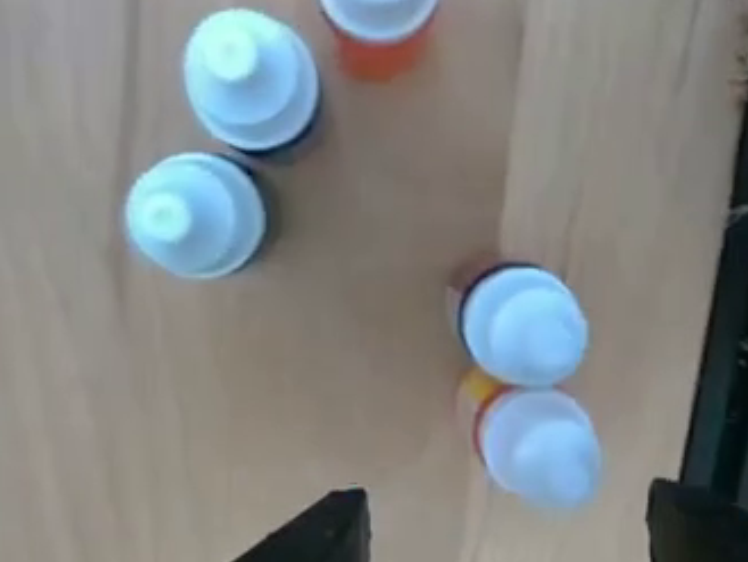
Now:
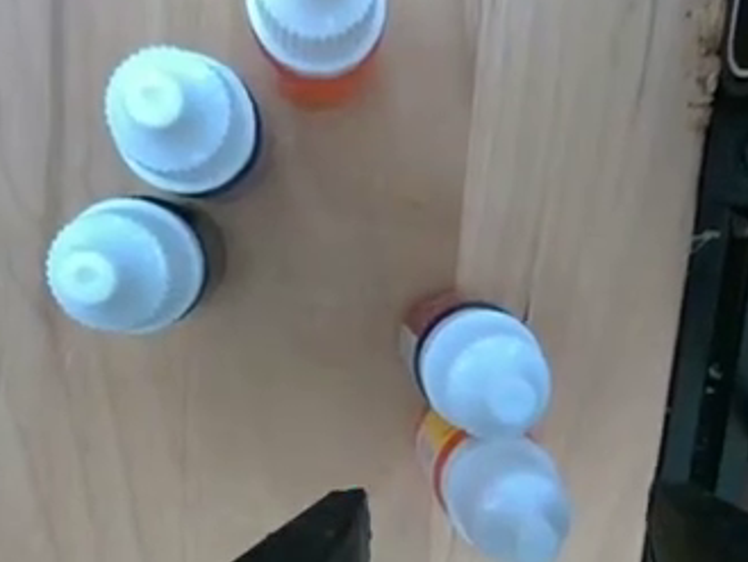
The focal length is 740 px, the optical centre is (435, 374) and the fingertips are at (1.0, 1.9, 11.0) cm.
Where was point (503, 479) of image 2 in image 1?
[540, 427]
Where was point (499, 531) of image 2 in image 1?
[534, 476]
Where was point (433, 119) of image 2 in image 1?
[482, 91]
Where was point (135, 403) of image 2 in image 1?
[193, 353]
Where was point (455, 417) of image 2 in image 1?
[495, 367]
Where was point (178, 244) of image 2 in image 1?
[244, 195]
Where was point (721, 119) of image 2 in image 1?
out of view
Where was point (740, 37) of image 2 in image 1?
out of view
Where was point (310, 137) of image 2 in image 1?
[366, 104]
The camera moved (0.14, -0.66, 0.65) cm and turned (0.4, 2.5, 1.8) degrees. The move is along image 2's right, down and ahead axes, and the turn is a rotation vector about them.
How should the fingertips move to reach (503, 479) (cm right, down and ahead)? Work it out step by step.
Match in image 1: (540, 427)
Lens distortion: small
Corrected for the turn = (540, 427) rotated by (-0.4, -2.5, -1.8) degrees = (509, 429)
Shift in y = 429 - 479 = -50 px
Pixels from centre = 429 - 374 = 55 px
Depth = (focal length * move down - pixels from centre * move ahead) / shift = (740 * (-0.66) - 55 * 0.65) / (-50) = (-488.4 - 35.75) / (-50) = -524.15 / (-50) = 10.5 cm
Right of the camera = (x - centre x) * depth / focal length = (503 - 435) * 10.5 / 740 = 1.0 cm
Down from the camera = (y - centre y) * depth / focal length = (479 - 374) * 10.5 / 740 = 1.5 cm
From the fingertips = (right, down, depth) - fingertips = (1.0, 1.5, 10.5) - (1.0, 1.9, 11.0) = (0.0, -0.4, -0.5) cm
Would the fingertips close on that exact spot? yes
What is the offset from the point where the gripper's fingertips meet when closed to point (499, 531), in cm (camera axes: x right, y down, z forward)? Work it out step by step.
Match in image 1: (534, 476)
Lens distortion: small
Corrected for the turn = (534, 476) rotated by (-0.4, -2.5, -1.8) degrees = (505, 478)
Shift in y = 478 - 531 = -53 px
Pixels from centre = 478 - 374 = 104 px
Depth = (focal length * move down - pixels from centre * move ahead) / shift = (740 * (-0.66) - 104 * 0.65) / (-53) = (-488.4 - 67.6) / (-53) = -556 / (-53) = 10.5 cm
Right of the camera = (x - centre x) * depth / focal length = (499 - 435) * 10.5 / 740 = 0.9 cm
Down from the camera = (y - centre y) * depth / focal length = (531 - 374) * 10.5 / 740 = 2.2 cm
From the fingertips = (right, down, depth) - fingertips = (0.9, 2.2, 10.5) - (1.0, 1.9, 11.0) = (-0.1, 0.3, -0.5) cm
Would the fingertips close on that exact spot? yes
